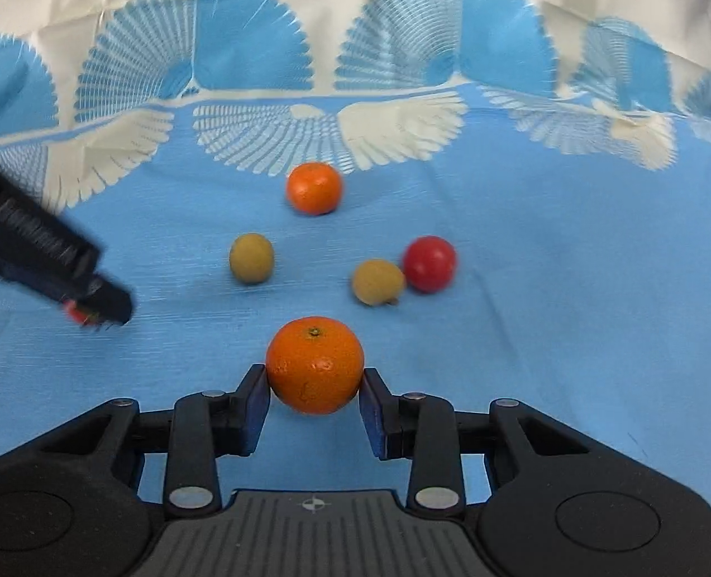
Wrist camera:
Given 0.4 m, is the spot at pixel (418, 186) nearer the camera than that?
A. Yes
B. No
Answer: A
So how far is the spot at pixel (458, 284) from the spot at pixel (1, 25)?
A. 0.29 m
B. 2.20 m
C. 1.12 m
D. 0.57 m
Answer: D
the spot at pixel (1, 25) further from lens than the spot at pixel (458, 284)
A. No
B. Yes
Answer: B
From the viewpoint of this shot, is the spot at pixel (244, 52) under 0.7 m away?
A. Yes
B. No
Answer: A
